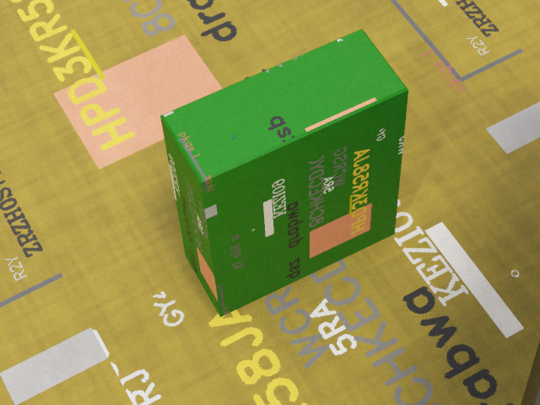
The box at (288,169) is how far from the camera? Reply in plain English. I'd estimate 0.397 metres.
distance from the box at (288,169) to the point at (380,111)? Reply in plain English. I'd say 0.035 metres.
From this vantage point, how far off is the point at (358,62)? Reply in plain English. It's about 0.402 metres away.
Which is closer to where the photo was taken from, the point at (366,151) or the point at (167,20)? Reply in plain English. The point at (366,151) sits closer.
